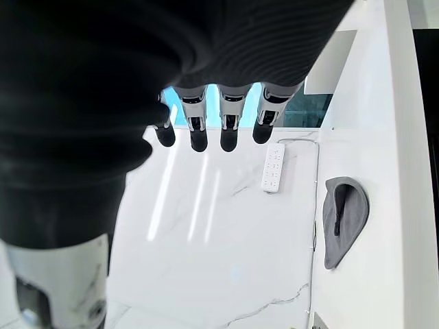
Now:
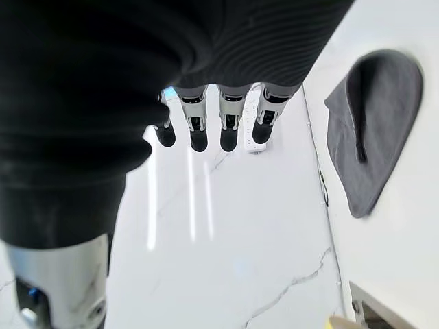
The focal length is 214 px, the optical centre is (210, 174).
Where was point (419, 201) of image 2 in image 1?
[355, 273]
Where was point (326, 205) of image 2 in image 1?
[313, 250]
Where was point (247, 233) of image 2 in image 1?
[246, 254]
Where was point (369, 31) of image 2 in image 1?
[358, 159]
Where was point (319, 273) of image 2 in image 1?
[294, 300]
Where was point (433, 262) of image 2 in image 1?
[353, 310]
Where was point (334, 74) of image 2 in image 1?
[338, 163]
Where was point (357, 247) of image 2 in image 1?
[323, 289]
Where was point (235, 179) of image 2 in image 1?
[247, 210]
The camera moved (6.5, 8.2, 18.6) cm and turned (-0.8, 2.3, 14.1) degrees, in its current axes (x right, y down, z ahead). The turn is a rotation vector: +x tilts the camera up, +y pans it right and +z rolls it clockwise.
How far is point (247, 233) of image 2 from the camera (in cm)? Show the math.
Match in image 1: (246, 254)
Lens distortion: small
Corrected for the turn = (246, 254) rotated by (0.8, -2.3, -14.1) degrees = (255, 240)
Shift in x = 255 - 247 = 8 px, too small to triangulate
Depth ≈ 68.4 cm
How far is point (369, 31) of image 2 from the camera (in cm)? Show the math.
Match in image 1: (358, 159)
Lens distortion: small
Corrected for the turn = (358, 159) rotated by (0.8, -2.3, -14.1) degrees = (338, 123)
Shift in y = 123 - 31 = 92 px
Pixels from centre = 123 - 174 = -51 px
Depth = (focal length × move down - pixels from centre × move ahead) / shift = (214 × 8.2 - (-51) × 18.6) / 92 = (1754.8 - (-948.6)) / 92 = 2703.4 / 92 = 29.4 cm
